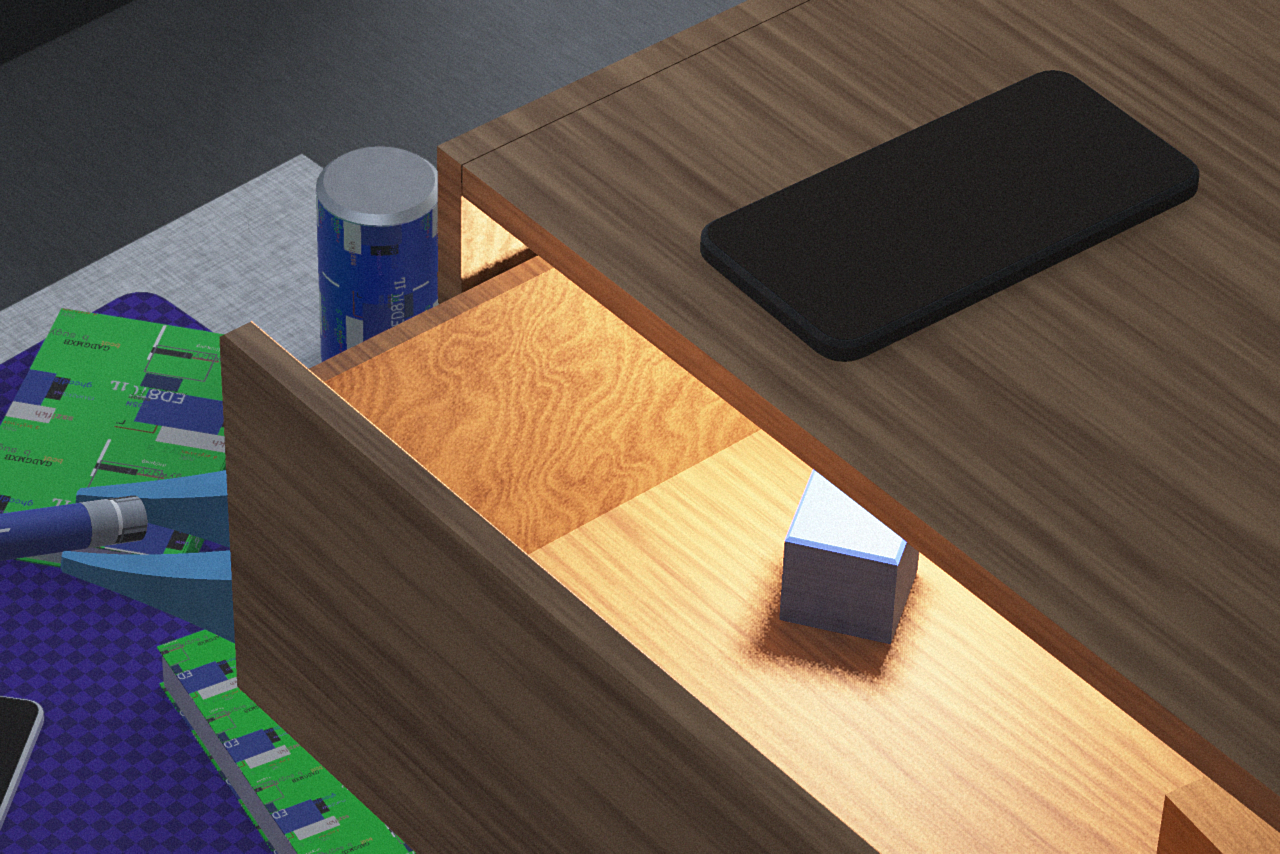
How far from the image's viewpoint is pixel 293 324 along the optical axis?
2.31 m

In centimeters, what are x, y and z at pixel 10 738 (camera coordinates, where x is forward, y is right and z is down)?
(204.9, -30.4, 15.0)

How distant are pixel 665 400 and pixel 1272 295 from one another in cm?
23.6

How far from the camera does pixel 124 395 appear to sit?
2228 millimetres

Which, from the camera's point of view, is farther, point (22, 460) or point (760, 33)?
point (22, 460)

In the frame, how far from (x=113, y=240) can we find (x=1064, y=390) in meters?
2.21

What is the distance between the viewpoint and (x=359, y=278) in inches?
86.90

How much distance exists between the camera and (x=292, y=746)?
202.5 centimetres

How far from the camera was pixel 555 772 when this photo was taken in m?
1.22

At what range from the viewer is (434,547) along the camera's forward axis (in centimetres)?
122.3

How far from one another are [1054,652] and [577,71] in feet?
7.98

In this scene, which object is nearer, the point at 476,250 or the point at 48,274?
the point at 476,250

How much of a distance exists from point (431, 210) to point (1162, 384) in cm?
98.9

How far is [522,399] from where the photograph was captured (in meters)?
1.37

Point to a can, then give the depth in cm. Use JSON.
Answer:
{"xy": [374, 244], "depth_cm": 219.1}

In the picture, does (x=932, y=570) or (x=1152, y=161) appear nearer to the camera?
(x=1152, y=161)

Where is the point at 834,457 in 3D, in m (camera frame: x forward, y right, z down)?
(1.221, 0.056, 0.009)

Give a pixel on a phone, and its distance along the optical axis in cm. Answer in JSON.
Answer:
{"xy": [947, 214], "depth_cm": 129.2}

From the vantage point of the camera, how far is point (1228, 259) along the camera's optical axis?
1.29 m
